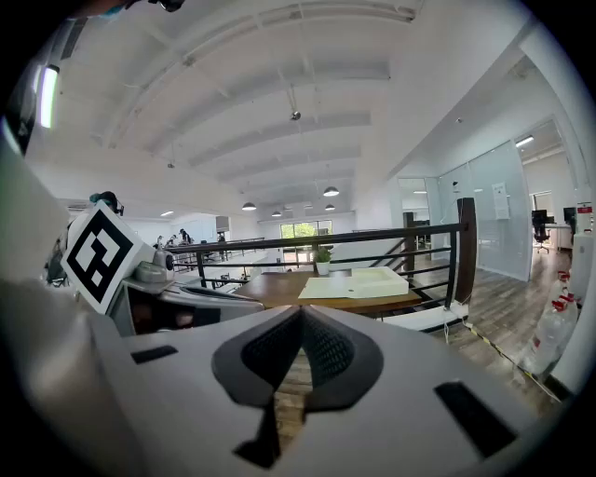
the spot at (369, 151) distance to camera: 3.3 m.
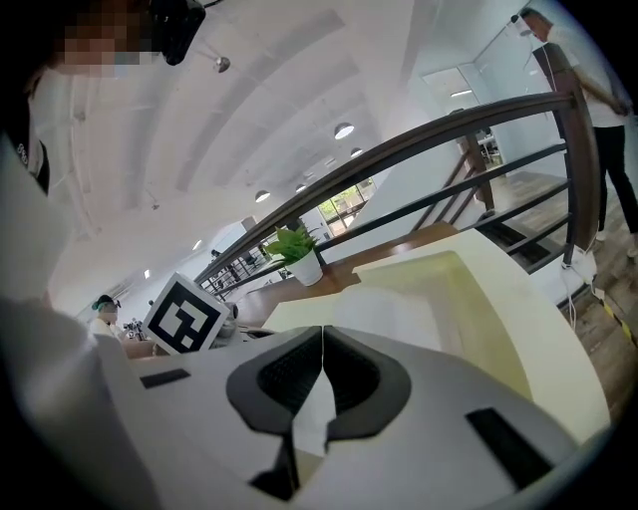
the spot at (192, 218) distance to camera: 3.9 m.
